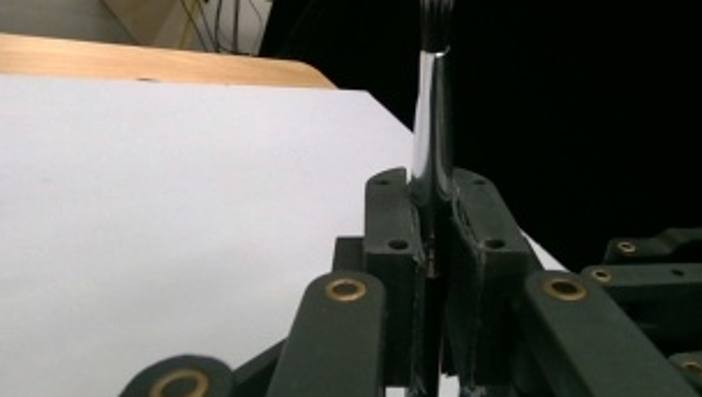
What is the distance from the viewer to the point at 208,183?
0.346 meters

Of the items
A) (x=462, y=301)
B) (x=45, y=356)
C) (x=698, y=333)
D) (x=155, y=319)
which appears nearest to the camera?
(x=462, y=301)

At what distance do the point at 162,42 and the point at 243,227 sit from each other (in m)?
1.539

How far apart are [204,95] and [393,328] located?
39.1cm

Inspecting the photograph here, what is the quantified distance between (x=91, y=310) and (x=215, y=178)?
0.134m

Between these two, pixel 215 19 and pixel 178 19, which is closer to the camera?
pixel 178 19

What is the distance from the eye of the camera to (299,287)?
1.006ft

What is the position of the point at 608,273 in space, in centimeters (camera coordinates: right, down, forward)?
(7.3, 2.1, 14.0)

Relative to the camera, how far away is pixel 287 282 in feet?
1.001

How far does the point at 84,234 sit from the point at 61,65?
21.5cm

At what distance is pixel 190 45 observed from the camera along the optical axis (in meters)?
1.662

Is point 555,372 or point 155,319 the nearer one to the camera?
point 555,372

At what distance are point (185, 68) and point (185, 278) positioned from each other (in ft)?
0.968

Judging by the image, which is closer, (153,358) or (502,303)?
(502,303)

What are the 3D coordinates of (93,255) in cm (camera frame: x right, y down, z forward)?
(-13.1, 2.9, 26.1)

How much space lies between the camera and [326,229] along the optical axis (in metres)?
0.363

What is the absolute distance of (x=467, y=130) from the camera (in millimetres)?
1293

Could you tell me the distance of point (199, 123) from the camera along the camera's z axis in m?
0.397

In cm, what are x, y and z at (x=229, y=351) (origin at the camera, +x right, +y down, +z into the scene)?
(-5.9, 7.5, 25.2)

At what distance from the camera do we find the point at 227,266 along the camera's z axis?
295 millimetres

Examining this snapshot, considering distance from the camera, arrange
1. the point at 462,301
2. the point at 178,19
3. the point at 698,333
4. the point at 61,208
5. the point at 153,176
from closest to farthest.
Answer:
the point at 462,301, the point at 698,333, the point at 61,208, the point at 153,176, the point at 178,19

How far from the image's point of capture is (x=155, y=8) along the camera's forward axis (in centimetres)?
164.9

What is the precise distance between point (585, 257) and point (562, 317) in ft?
3.792
